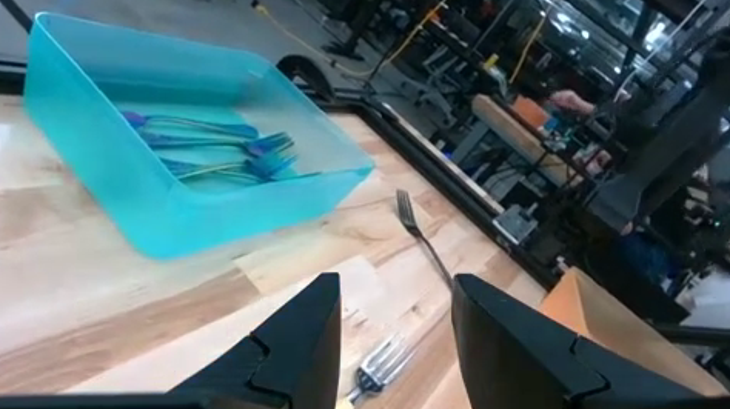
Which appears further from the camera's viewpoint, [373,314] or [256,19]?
[256,19]

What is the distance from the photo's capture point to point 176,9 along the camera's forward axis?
9.566 feet

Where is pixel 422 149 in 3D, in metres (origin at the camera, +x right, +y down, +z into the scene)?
(0.095, -0.091, 0.838)

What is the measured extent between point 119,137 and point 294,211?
162mm

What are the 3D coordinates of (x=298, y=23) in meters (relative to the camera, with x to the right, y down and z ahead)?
(-0.578, -1.548, 4.261)

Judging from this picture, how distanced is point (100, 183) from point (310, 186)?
151mm

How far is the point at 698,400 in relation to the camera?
0.137ft

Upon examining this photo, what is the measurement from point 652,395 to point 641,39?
457.7 centimetres

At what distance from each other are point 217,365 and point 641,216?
708 mm

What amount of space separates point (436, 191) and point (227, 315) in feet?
1.64

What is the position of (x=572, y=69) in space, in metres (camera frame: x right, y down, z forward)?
(1.600, -1.043, 3.901)

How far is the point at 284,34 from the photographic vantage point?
3819mm

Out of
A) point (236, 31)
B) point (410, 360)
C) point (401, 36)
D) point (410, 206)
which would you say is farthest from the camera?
point (401, 36)

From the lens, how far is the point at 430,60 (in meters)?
4.15

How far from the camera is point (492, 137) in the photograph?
6.961ft

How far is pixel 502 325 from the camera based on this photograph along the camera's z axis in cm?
8.0

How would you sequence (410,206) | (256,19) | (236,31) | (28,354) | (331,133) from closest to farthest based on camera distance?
1. (28,354)
2. (331,133)
3. (410,206)
4. (236,31)
5. (256,19)

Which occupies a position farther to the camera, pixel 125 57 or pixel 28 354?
pixel 125 57

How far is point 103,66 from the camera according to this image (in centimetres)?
38.5

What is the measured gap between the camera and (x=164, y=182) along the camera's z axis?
27.8 centimetres

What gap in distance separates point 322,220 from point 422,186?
0.946ft

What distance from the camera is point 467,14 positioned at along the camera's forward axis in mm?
3898

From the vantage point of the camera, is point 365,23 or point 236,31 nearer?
point 236,31
